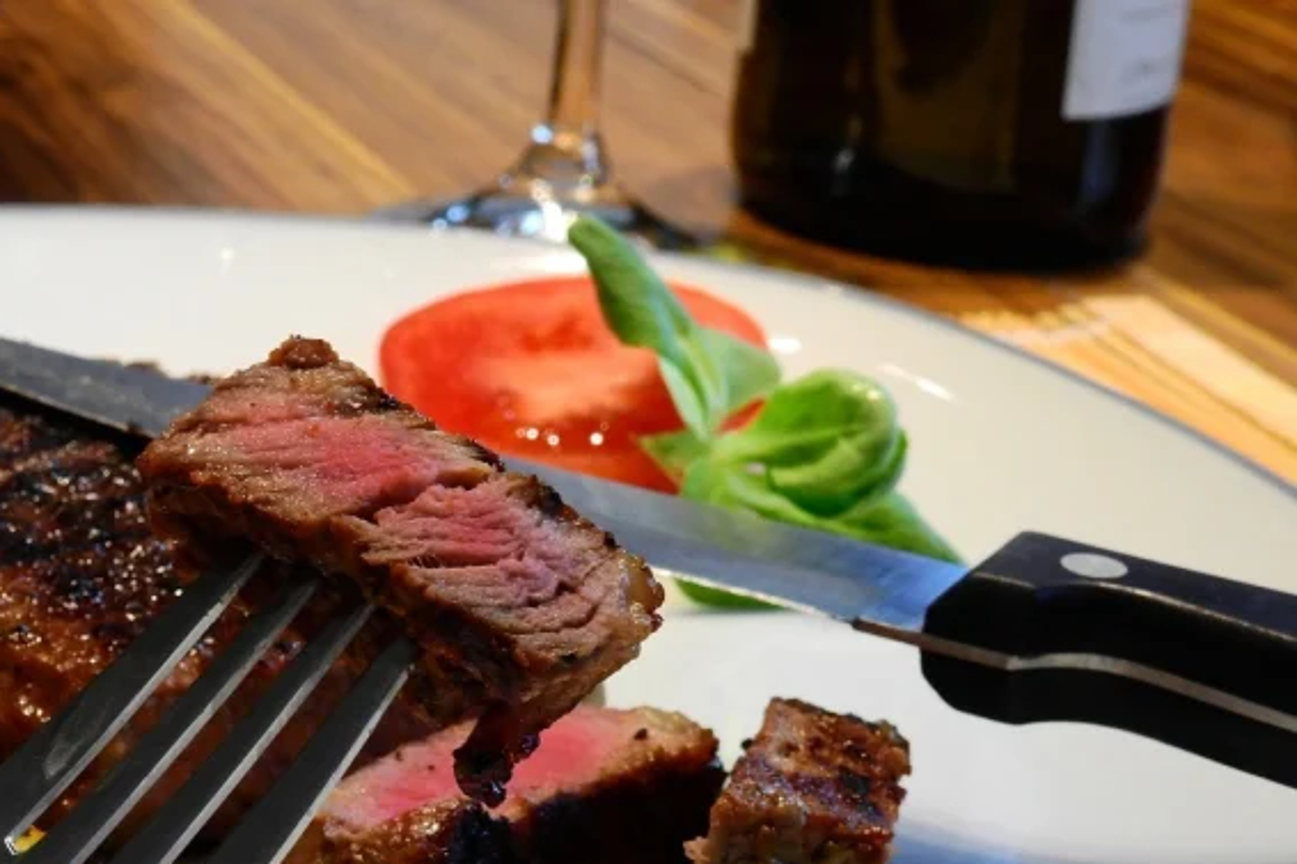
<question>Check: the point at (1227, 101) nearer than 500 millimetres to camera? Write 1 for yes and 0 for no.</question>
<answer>0</answer>
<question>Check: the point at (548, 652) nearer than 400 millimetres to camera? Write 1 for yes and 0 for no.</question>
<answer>1</answer>
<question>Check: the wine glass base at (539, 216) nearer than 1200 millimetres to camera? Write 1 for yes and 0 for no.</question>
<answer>1</answer>
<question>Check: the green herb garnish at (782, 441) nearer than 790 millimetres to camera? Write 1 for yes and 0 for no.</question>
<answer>1</answer>
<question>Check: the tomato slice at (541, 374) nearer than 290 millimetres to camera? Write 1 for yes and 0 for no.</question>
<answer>0</answer>
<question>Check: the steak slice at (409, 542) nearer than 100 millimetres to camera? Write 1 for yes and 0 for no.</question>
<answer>0</answer>
